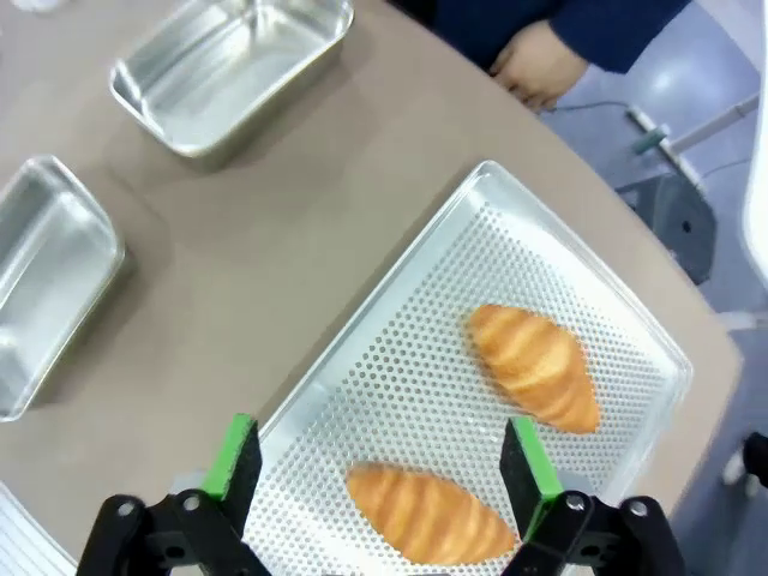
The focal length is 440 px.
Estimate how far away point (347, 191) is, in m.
0.34
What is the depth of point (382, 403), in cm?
32.5
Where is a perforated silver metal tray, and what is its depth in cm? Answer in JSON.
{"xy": [399, 393], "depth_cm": 32.8}
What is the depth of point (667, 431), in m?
0.37
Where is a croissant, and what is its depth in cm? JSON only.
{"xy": [534, 359], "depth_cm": 30.1}
